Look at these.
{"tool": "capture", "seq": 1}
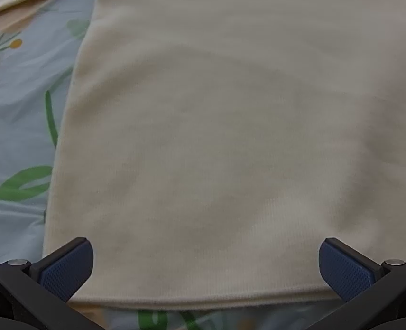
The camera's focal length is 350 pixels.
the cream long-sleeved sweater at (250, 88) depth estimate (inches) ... 10.3
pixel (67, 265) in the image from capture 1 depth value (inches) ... 4.6
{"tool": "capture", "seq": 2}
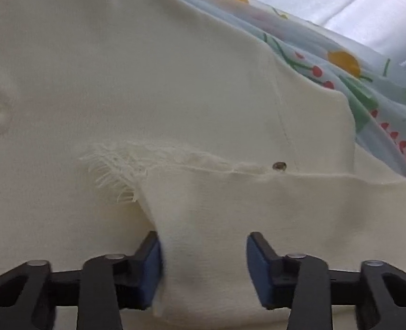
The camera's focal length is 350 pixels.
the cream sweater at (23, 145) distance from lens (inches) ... 5.8
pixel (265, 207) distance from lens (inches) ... 7.3
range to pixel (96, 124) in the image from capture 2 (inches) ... 6.8
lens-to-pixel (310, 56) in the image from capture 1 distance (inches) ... 10.9
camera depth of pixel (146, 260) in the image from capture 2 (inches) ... 4.2
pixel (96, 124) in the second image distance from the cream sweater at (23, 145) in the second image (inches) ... 1.6
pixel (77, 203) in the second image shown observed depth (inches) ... 6.0
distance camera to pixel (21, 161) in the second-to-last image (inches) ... 9.7
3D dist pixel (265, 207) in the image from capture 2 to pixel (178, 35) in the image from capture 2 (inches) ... 5.1
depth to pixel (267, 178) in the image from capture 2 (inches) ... 7.6
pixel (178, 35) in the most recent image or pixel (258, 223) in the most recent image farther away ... pixel (178, 35) in the most recent image
